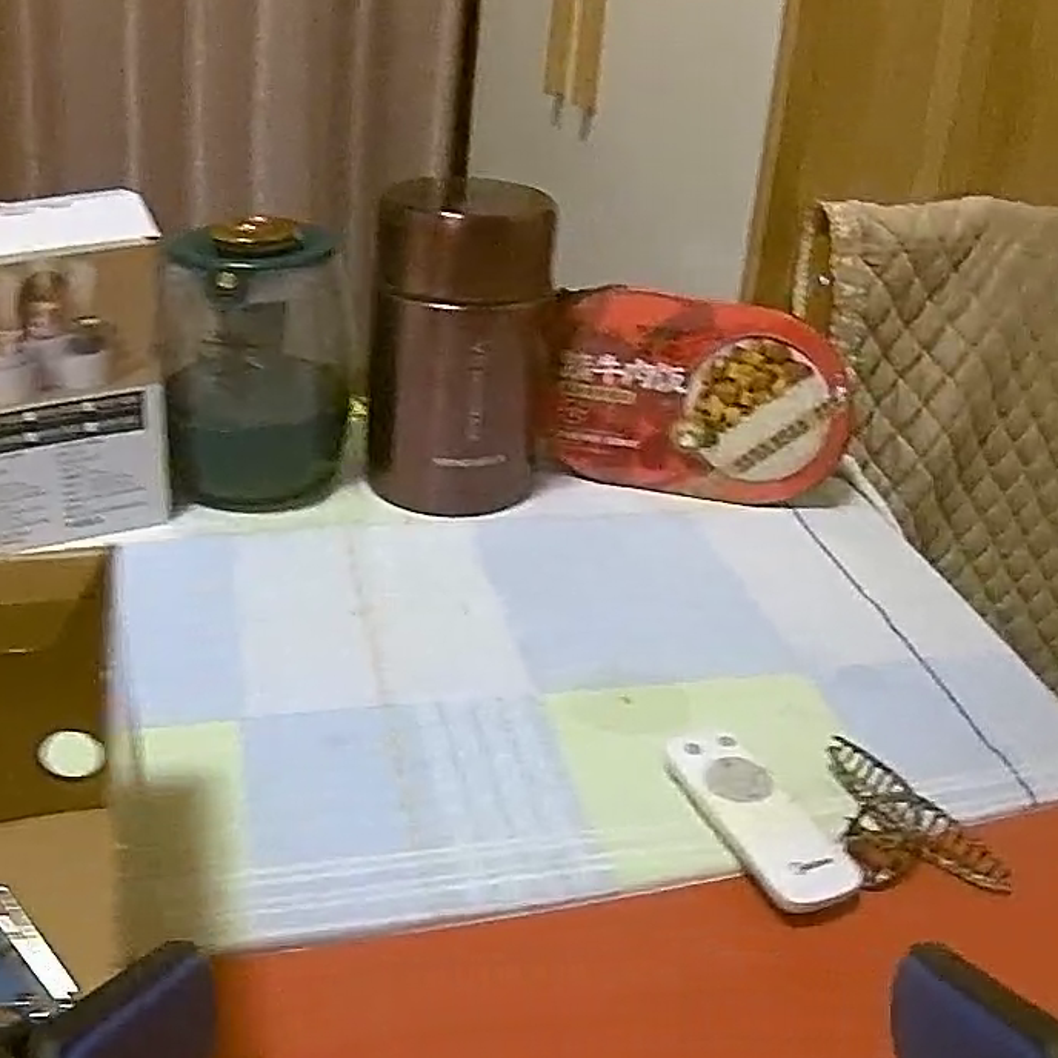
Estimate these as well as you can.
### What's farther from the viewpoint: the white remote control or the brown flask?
As for the white remote control and the brown flask, the farther away is the brown flask.

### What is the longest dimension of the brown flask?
Physically, the brown flask is about 20.6 cm in length.

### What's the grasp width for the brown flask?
The physical width of the brown flask comes out to 10.8 cm.

